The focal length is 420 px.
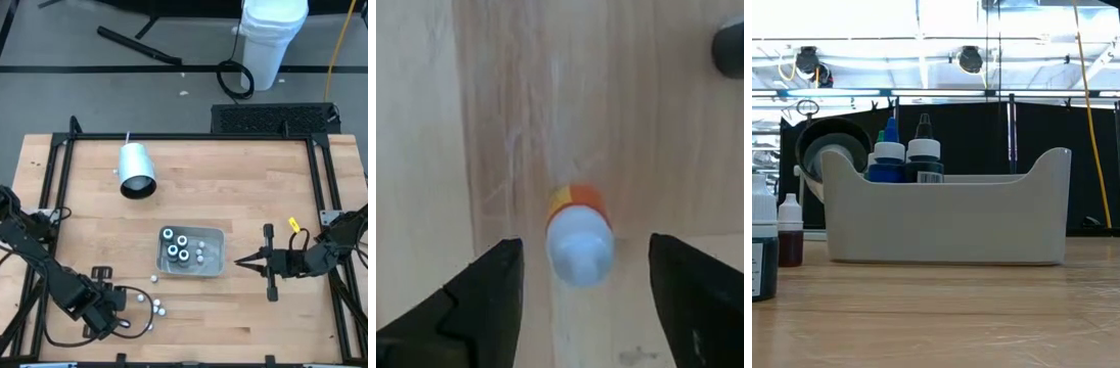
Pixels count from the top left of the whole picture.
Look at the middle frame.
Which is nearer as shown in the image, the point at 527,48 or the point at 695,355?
the point at 695,355

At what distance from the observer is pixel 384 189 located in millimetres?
137

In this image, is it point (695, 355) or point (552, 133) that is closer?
point (695, 355)

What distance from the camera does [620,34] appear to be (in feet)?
0.414

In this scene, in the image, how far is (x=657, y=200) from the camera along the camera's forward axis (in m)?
0.140

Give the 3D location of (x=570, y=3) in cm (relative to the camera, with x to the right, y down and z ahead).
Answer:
(0.3, -5.4, 12.4)

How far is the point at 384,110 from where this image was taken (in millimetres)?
131

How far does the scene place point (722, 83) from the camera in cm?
13.1

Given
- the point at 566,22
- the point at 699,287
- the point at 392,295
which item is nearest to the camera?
the point at 699,287

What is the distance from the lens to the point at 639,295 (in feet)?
0.485

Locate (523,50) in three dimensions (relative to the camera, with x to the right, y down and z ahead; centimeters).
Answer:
(-1.1, -4.1, 12.7)

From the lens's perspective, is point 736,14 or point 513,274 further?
point 736,14

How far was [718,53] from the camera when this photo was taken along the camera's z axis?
12.5cm

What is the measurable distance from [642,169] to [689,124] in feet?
0.067

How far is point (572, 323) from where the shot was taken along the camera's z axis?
0.150m

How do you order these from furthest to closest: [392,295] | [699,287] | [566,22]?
[392,295]
[566,22]
[699,287]

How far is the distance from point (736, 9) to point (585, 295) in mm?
104

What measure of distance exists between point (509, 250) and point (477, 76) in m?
0.061

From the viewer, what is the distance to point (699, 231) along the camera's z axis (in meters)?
0.142

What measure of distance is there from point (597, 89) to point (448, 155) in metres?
0.052

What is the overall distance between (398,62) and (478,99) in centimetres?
2.7

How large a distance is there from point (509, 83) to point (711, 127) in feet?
0.213

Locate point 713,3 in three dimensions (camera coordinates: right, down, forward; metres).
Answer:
(0.046, -0.054, 0.125)
